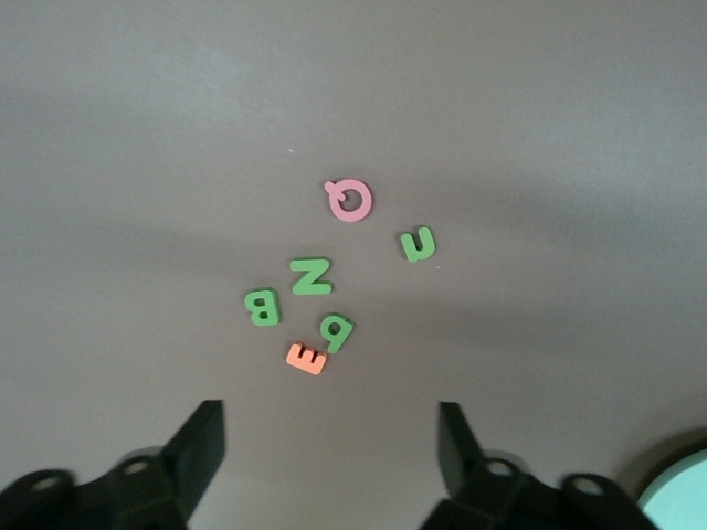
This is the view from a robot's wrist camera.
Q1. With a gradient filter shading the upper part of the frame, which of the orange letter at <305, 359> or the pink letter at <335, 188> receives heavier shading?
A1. the pink letter

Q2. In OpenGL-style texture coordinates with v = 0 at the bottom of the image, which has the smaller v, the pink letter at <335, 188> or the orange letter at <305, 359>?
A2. the orange letter

